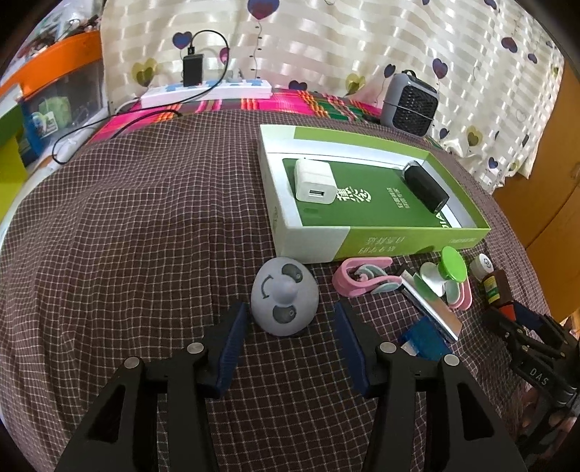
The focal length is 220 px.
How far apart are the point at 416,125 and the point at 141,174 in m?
0.46

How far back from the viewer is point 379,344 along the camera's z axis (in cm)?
7.9

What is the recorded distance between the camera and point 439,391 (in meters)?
0.05

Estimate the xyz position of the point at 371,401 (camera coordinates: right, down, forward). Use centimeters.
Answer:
(4.7, 8.9, 10.0)

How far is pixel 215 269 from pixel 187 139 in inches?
7.04

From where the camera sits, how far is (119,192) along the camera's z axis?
15.7 cm

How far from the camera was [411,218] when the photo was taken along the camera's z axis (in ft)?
0.66

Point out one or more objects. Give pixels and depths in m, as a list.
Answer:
- grey egg [285, 301]: 0.114 m

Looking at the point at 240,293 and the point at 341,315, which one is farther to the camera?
the point at 240,293

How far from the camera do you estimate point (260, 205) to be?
0.572ft

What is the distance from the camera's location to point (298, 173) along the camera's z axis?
17.9 cm

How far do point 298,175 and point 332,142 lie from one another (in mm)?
88

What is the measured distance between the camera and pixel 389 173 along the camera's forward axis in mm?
245

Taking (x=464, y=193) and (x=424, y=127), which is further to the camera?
(x=424, y=127)

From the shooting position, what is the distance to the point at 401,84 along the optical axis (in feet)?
0.93

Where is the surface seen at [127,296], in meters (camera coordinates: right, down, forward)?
(-0.102, 0.031, 0.112)
